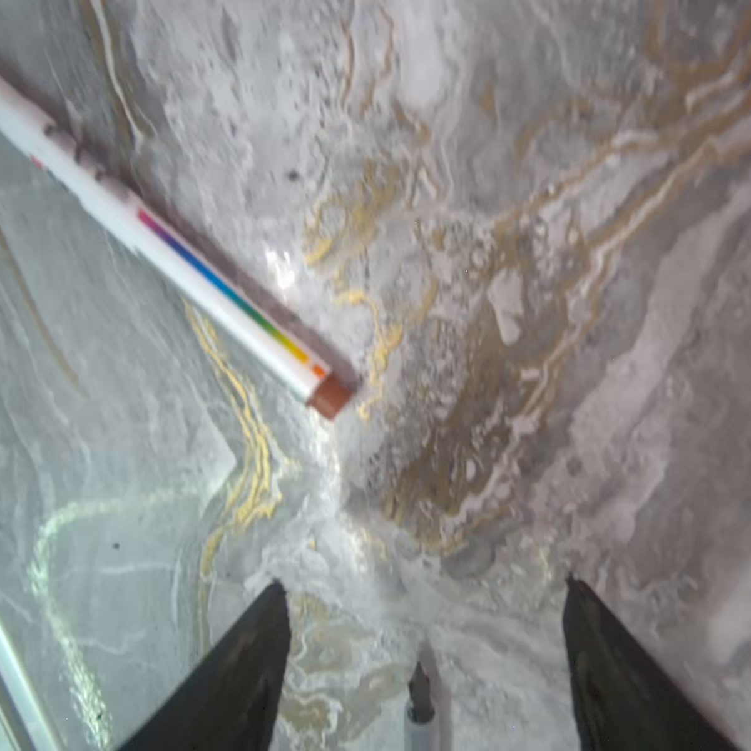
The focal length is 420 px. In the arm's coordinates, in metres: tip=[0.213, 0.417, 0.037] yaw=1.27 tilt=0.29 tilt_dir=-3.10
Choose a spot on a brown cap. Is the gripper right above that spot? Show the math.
Brown cap: at (333, 395)
Where the gripper would land: (426, 545)
Offset right in the image ≈ -0.022 m
Offset up in the image ≈ 0.041 m
Image right, in the arm's axes = (cos(yaw), sin(yaw)) = (cos(1.27), sin(1.27)) = (0.296, 0.955)
Image up, in the arm's axes = (-sin(yaw), cos(yaw)) = (-0.955, 0.296)
Move = offset right × image right + offset up × image up = -0.022 × (0.296, 0.955) + 0.041 × (-0.955, 0.296) = (-0.046, -0.009) m
Goal = tip + move = (0.213, 0.417) + (-0.046, -0.009) = (0.167, 0.408) m
Distance to move = √((-0.046)² + (-0.009)²) = 0.047 m
Lined up (within 0.02 m)? 0.047 ≥ 0.02, so no
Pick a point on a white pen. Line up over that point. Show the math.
White pen: at (24, 123)
Where the gripper would land: (426, 545)
Offset right in the image ≈ -0.092 m
Offset up in the image ≈ 0.100 m
Image right, in the arm's axes = (cos(yaw), sin(yaw)) = (cos(1.27), sin(1.27)) = (0.296, 0.955)
Image up, in the arm's axes = (-sin(yaw), cos(yaw)) = (-0.955, 0.296)
Move = offset right × image right + offset up × image up = -0.092 × (0.296, 0.955) + 0.100 × (-0.955, 0.296) = (-0.123, -0.058) m
Goal = tip + move = (0.213, 0.417) + (-0.123, -0.058) = (0.090, 0.359) m
Distance to move = √((-0.123)² + (-0.058)²) = 0.136 m
Lined up before moving (within 0.02 m)? 0.136 ≥ 0.02, so no
